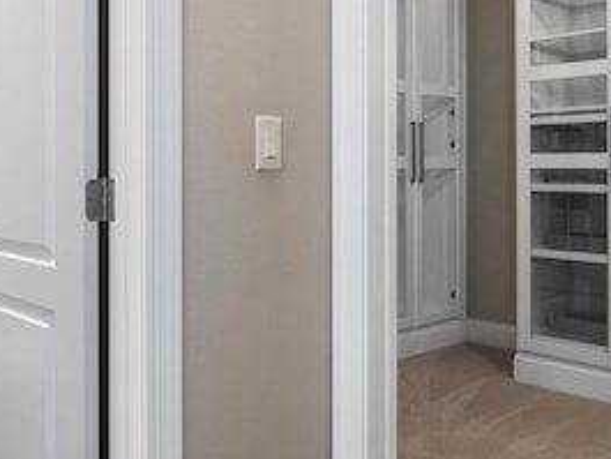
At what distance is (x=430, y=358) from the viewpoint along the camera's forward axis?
4.10m

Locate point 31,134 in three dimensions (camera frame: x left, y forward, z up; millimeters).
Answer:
(623, 1536, 214)

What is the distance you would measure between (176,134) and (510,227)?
3211 millimetres

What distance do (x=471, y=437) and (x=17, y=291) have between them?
1996 mm

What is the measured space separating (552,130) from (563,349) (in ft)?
3.38

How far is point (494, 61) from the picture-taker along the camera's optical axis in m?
4.25

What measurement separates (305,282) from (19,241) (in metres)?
0.67

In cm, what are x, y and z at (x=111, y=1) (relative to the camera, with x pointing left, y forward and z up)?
(39, 136, 46)

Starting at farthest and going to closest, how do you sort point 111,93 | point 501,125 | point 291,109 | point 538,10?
1. point 501,125
2. point 538,10
3. point 291,109
4. point 111,93

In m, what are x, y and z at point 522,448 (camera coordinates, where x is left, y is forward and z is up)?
(-0.78, 2.88, -0.81)

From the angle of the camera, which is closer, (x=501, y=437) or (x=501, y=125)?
(x=501, y=437)

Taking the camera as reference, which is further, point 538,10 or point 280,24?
point 538,10

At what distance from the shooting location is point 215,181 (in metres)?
1.47

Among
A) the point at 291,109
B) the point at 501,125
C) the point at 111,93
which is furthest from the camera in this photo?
the point at 501,125

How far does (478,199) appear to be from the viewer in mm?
4364

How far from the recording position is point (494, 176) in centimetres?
431

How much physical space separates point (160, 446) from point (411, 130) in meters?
2.95

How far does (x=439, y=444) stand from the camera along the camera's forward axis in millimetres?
2891

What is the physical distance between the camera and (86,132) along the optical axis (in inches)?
54.3

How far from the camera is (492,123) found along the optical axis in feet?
14.1

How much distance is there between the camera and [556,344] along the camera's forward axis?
11.9ft

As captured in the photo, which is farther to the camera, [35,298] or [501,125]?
[501,125]

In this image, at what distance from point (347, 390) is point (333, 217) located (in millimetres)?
405
